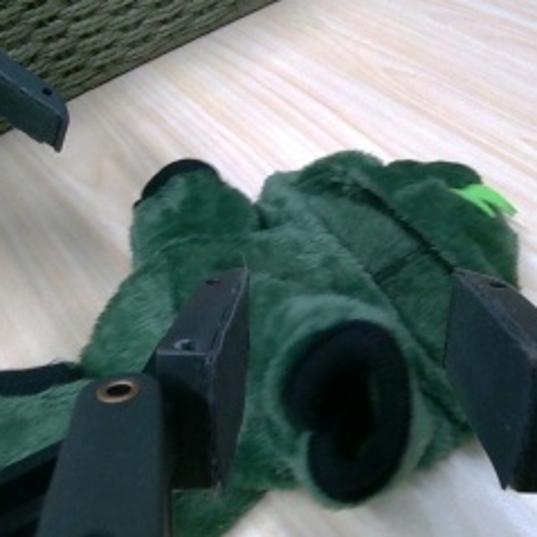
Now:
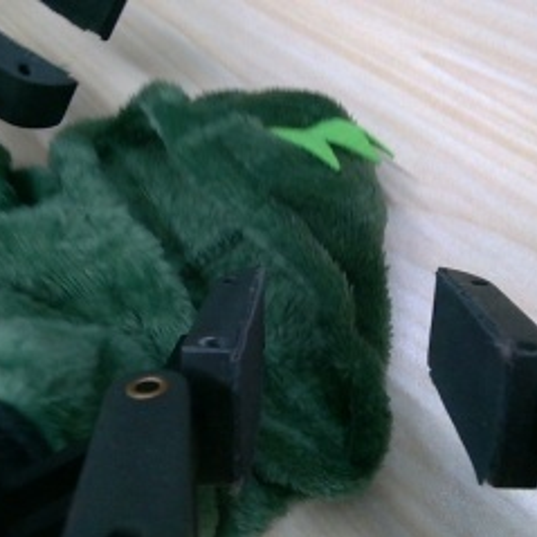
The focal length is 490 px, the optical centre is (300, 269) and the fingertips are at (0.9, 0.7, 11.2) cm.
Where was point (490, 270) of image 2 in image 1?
out of view
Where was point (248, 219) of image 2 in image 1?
[446, 244]
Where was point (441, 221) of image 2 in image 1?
out of view
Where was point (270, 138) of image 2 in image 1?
[452, 194]
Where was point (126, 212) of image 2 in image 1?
[339, 236]
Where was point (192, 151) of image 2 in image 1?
[408, 199]
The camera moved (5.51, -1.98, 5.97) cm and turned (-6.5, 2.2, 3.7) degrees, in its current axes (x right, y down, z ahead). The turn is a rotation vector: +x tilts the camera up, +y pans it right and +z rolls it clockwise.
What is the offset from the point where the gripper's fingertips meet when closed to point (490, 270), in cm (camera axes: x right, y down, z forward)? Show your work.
Match in image 1: out of view, so can't triangulate
Depth by eye ~ 15.0 cm
Right of the camera = (x - centre x) * depth / focal length = (490 - 300) * 15.0 / 490 = 5.8 cm
Down from the camera = (y - centre y) * depth / focal length = (270 - 269) * 15.0 / 490 = 0.0 cm
Offset = (right, down, depth) - fingertips = (5.8, 0.0, 15.0) - (0.9, 0.7, 11.2) = (4.9, -0.7, 3.8) cm
Is that point where the fingertips would close? no
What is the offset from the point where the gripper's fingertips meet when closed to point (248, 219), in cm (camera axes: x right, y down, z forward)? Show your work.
Match in image 1: (446, 244)
Lens distortion: small
Corrected for the turn = (446, 244) rotated by (6.5, -2.2, -3.7) degrees = (424, 179)
Parallax in x = 424 - 248 = 176 px
Pixels from centre = 424 - 300 = 124 px
Depth = (focal length * move right - pixels from centre * move ahead) / parallax = (490 * 5.51 - 124 * 5.97) / 176 = (2699.9 - 740.28) / 176 = 1959.62 / 176 = 11.1 cm
Right of the camera = (x - centre x) * depth / focal length = (248 - 300) * 11.1 / 490 = -1.2 cm
Down from the camera = (y - centre y) * depth / focal length = (219 - 269) * 11.1 / 490 = -1.1 cm
Offset = (right, down, depth) - fingertips = (-1.2, -1.1, 11.1) - (0.9, 0.7, 11.2) = (-2.1, -1.8, -0.1) cm
Is that point where the fingertips would close? maybe
